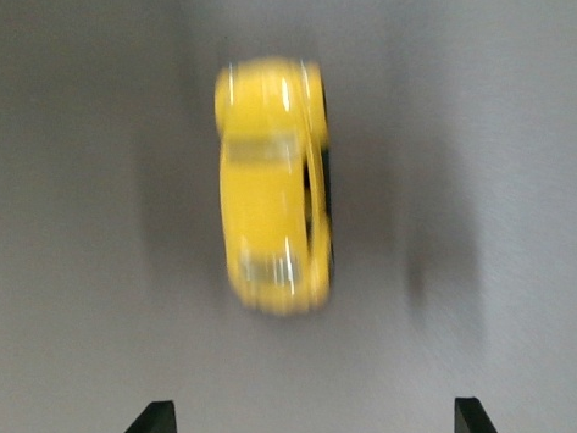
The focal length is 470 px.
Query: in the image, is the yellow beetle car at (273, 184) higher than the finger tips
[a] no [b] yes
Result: [b]
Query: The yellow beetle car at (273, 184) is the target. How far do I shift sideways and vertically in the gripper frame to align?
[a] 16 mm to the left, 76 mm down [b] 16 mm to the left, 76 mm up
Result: [b]
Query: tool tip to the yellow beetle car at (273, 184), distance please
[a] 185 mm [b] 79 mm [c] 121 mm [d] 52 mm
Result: [b]
